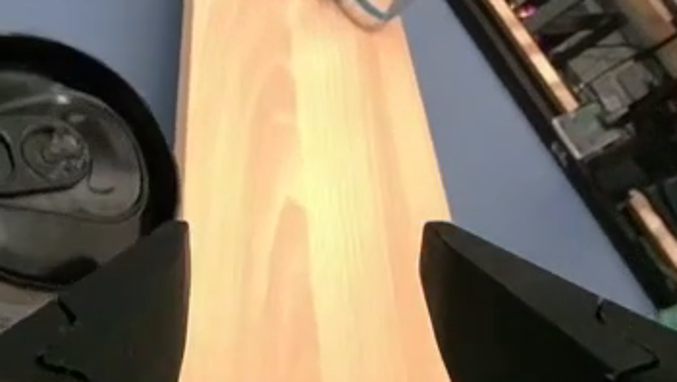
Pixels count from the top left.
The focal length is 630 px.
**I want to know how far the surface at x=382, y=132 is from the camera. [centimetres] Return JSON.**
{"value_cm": 43.9}

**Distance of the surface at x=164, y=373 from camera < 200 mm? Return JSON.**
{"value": true}

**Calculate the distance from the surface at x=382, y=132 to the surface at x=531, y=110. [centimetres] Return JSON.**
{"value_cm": 36.9}

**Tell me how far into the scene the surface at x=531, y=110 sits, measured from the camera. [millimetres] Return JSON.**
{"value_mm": 752}

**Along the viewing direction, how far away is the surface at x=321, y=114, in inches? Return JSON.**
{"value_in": 15.4}

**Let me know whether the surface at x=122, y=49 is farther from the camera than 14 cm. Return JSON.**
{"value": true}

